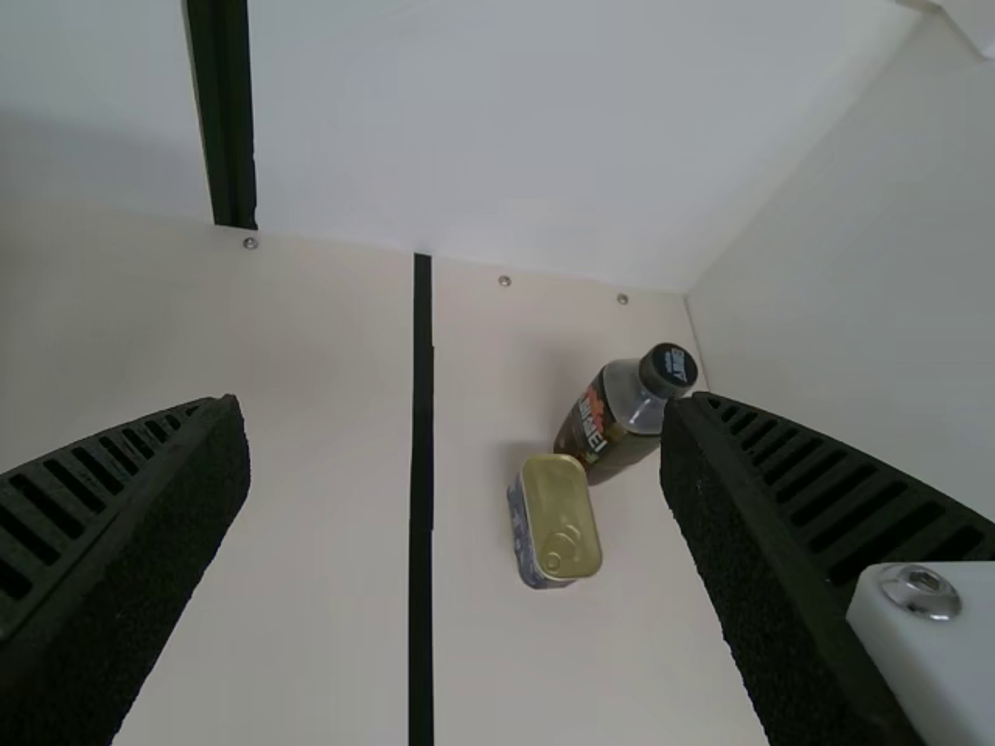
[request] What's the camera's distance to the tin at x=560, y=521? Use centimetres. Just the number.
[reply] 47.7
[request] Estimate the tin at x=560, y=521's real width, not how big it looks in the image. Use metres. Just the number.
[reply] 0.066
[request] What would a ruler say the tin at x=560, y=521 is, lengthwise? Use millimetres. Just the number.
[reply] 102
